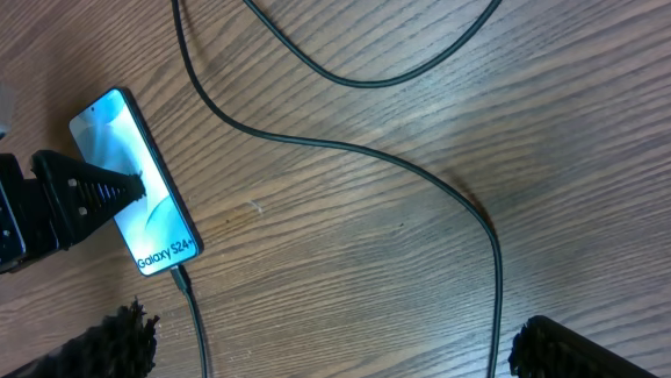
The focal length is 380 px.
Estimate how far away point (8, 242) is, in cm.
23.2
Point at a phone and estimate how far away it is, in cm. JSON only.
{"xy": [109, 129], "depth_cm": 32.1}
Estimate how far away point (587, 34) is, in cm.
21.4
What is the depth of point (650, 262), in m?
0.229
